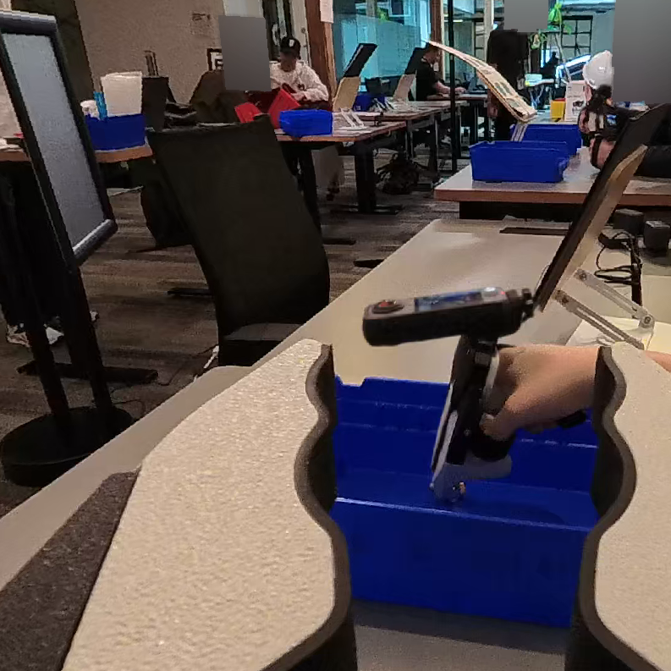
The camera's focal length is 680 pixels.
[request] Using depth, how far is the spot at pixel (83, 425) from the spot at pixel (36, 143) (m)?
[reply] 1.54 m
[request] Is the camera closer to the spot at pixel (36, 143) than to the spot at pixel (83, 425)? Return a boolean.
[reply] true
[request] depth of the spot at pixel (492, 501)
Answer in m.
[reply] 0.63 m
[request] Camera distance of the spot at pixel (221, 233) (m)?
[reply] 1.58 m
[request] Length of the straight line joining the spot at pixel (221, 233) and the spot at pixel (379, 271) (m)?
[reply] 0.35 m
